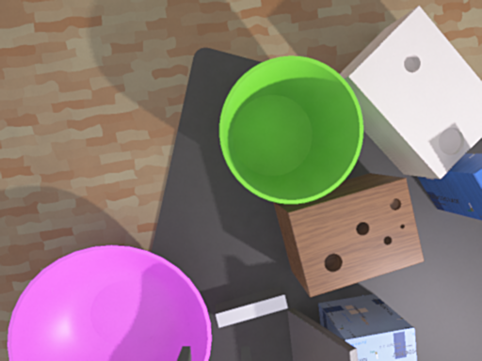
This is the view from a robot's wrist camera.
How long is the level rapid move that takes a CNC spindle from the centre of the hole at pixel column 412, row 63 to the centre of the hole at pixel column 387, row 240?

approximately 15.3 cm

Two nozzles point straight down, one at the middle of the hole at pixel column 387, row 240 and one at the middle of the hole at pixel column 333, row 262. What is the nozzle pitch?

approximately 5.1 cm

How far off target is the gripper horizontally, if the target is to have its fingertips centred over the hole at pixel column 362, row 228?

approximately 13.0 cm

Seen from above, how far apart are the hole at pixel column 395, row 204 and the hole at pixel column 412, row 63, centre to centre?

approximately 12.1 cm

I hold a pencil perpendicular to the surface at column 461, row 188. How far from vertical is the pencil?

approximately 90 deg

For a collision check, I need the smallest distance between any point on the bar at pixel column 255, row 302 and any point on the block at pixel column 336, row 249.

approximately 2.0 cm

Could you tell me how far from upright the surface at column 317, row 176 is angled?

approximately 9 deg

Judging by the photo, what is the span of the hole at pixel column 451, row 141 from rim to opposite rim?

approximately 2.4 cm

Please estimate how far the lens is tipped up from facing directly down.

approximately 8 deg

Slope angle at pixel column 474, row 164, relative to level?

approximately 90 deg

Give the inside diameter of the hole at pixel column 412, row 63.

approximately 1.5 cm

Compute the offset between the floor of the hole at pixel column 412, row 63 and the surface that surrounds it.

approximately 0.9 cm

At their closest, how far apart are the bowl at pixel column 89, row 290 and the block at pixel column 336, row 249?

approximately 8.8 cm

